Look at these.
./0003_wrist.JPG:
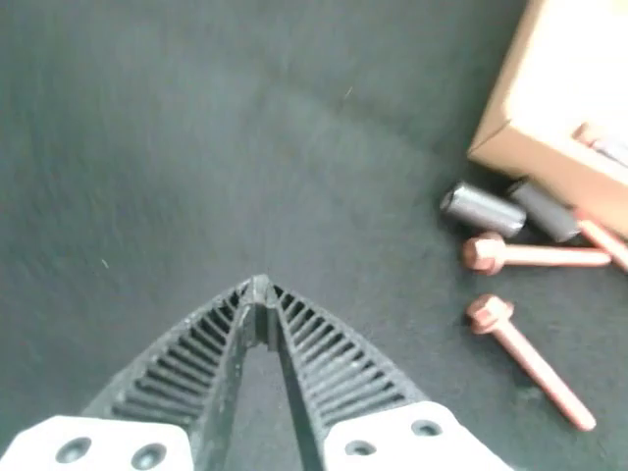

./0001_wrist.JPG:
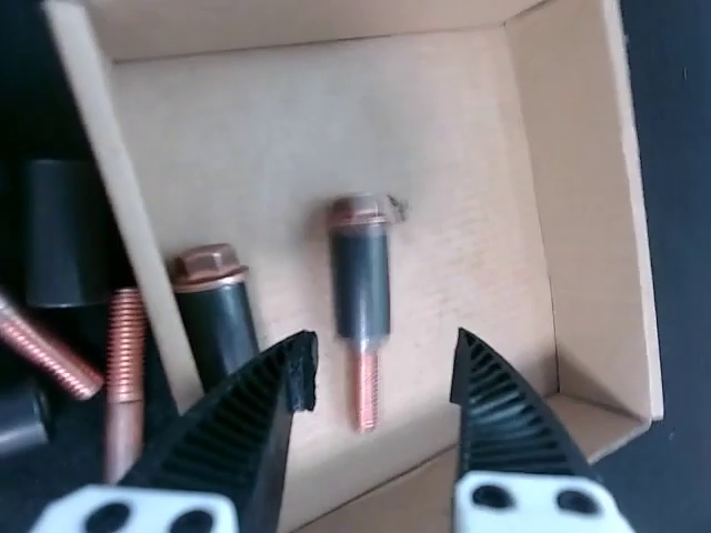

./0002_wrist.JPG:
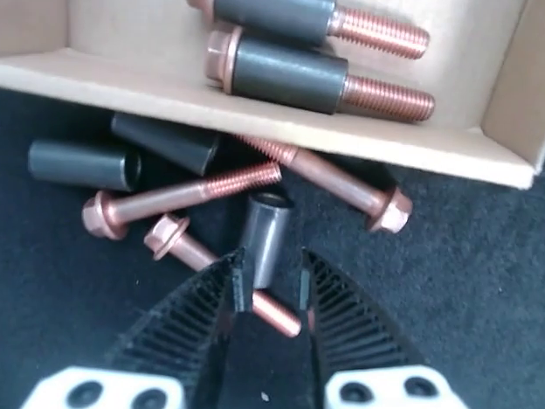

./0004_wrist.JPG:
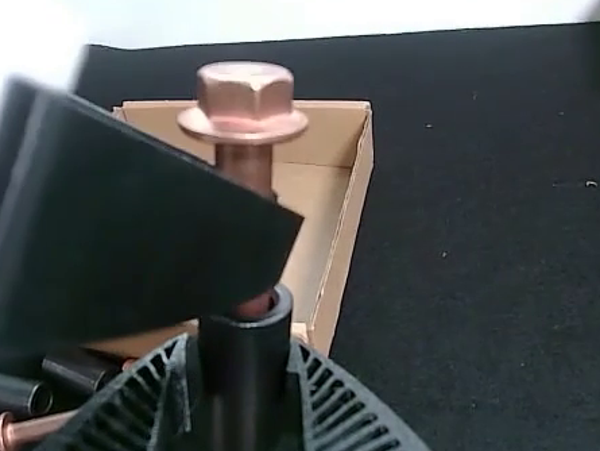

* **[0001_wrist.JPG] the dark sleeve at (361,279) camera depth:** 15.2 centimeters
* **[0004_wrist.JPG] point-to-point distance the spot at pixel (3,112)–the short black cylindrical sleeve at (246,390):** 7.9 centimeters
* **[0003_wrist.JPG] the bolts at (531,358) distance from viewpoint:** 18.3 centimeters
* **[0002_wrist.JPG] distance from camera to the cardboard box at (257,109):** 11.4 centimeters
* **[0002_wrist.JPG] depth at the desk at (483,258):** 15.9 centimeters
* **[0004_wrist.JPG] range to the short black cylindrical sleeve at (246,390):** 12.4 centimeters
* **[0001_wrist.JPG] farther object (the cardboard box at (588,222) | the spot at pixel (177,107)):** the cardboard box at (588,222)
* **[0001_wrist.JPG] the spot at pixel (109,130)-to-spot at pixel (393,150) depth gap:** 7.4 centimeters
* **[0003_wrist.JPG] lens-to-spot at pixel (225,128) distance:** 20.9 centimeters
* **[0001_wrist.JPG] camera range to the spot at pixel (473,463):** 9.1 centimeters
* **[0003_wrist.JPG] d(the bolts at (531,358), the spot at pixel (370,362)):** 11.9 centimeters
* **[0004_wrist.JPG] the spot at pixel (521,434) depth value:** 24.1 centimeters
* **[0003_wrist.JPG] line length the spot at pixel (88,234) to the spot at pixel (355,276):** 11.6 centimeters
